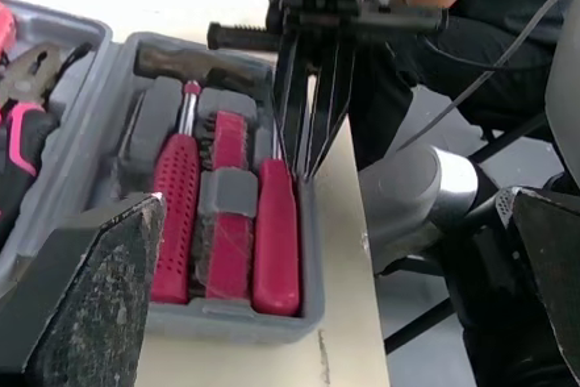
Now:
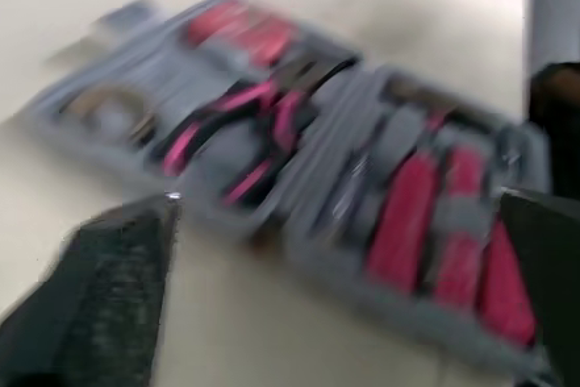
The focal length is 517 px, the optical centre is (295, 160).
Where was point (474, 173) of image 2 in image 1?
[237, 138]
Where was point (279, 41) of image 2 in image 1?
[2, 28]
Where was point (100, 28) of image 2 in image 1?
out of view
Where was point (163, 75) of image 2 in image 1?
out of view
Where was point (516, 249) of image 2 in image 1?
on the gripper
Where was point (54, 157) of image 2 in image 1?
out of view
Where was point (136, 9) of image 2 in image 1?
out of view
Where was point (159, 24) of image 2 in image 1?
out of view
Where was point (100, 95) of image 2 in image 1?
out of view
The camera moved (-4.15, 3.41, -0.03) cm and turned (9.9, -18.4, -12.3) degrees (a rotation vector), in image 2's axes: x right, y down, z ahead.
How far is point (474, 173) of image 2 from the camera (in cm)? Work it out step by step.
Same point in image 1: (237, 138)
Lens distortion: small
Corrected for the turn = (237, 138) rotated by (-9.9, 18.4, 12.3) degrees = (401, 234)
Disparity in x = 401 - 474 = -73 px
Pixels from centre = 401 - 295 = 106 px
Depth = (focal length · move right - pixels from centre · move ahead) / disparity = (517 · (-4.15) - 106 · (-0.03)) / (-73) = (-2145.55 - (-3.18)) / (-73) = -2142.37 / (-73) = 29.3 cm
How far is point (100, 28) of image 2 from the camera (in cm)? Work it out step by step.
Same point in image 1: out of view, so can't triangulate
Estimated depth ≈ 27.6 cm
